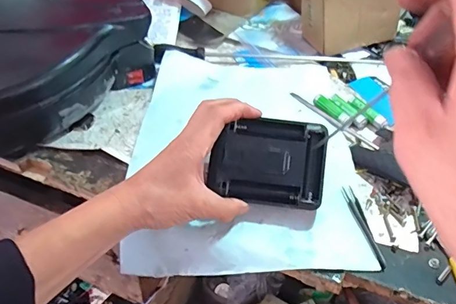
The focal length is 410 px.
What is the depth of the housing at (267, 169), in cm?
40.6
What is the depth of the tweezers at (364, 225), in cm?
41.7
